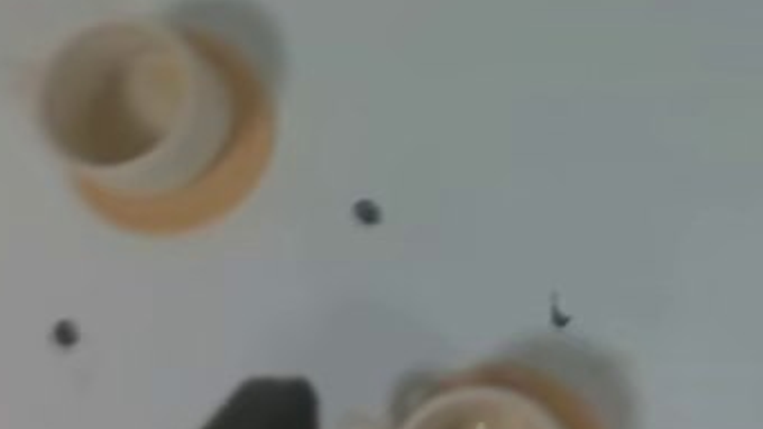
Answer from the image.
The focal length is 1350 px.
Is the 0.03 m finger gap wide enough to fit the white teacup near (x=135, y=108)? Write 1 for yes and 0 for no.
0
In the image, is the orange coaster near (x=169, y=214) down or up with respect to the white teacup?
down
